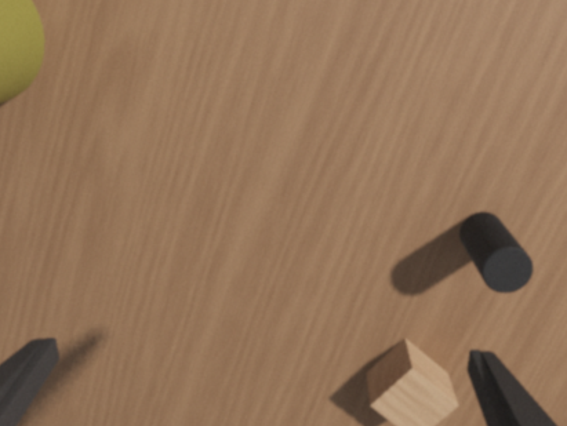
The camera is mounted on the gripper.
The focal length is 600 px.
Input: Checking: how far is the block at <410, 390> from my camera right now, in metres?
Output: 0.32
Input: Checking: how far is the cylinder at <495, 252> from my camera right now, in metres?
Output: 0.27
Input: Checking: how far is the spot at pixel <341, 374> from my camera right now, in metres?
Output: 0.35
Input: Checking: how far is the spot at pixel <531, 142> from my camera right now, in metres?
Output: 0.30
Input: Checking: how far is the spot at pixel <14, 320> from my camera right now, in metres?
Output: 0.35
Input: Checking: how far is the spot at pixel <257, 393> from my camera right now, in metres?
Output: 0.36
